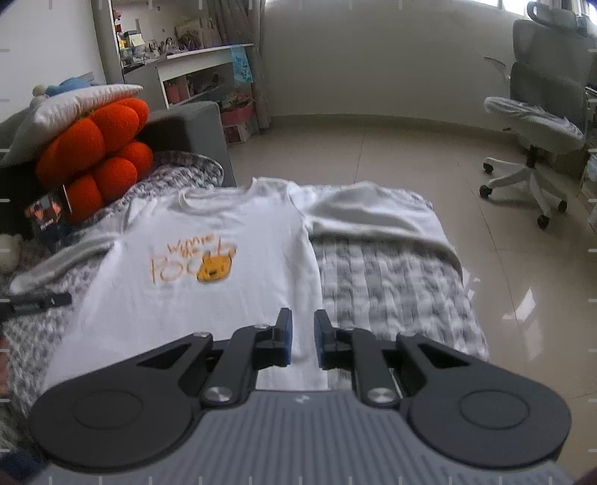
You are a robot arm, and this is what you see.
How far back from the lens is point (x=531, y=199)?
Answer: 105.6cm, roughly.
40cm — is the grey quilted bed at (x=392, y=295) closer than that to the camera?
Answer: yep
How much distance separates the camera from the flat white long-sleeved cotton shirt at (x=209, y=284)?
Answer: Roughly 32.4cm from the viewpoint.
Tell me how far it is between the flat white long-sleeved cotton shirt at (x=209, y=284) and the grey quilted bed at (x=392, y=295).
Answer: About 21.3cm apart.
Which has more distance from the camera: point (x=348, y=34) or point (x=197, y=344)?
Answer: Point (x=348, y=34) is further away.
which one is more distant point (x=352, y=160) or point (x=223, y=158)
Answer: Point (x=352, y=160) is deeper.
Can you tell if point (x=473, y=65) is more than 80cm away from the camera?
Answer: yep
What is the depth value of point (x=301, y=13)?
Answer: It's roughly 145.7cm from the lens.
